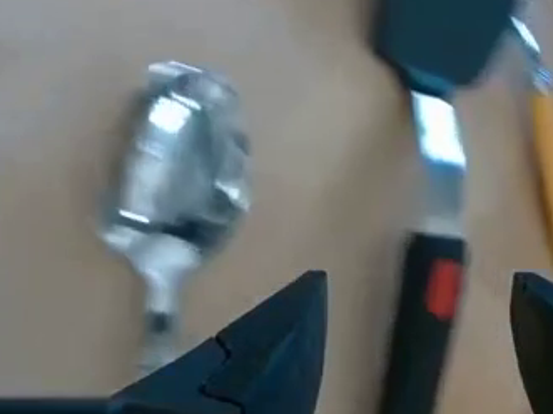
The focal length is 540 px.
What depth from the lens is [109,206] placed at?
0.555 feet

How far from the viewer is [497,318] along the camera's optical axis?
23.3cm

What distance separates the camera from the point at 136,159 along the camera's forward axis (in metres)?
0.168

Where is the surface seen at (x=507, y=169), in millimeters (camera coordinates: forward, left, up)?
(231, -104, 17)

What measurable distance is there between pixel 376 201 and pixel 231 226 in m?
0.058

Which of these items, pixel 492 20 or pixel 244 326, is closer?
pixel 244 326

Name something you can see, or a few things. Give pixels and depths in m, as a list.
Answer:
- small metal spoon (176, 181): 0.166 m

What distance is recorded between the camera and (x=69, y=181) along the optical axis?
6.49 inches

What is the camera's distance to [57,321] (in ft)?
0.543

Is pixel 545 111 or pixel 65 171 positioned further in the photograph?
pixel 545 111

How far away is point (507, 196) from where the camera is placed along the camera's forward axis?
232 mm

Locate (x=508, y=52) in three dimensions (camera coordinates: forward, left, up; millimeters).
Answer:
(229, -104, 70)

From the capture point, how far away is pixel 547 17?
0.238 m

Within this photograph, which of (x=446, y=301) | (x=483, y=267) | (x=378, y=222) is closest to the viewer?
(x=446, y=301)

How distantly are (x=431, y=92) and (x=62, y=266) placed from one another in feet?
0.467

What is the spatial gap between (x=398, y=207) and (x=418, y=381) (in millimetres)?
66

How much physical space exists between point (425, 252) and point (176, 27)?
0.110m

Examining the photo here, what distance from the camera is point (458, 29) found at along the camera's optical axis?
20.3 cm
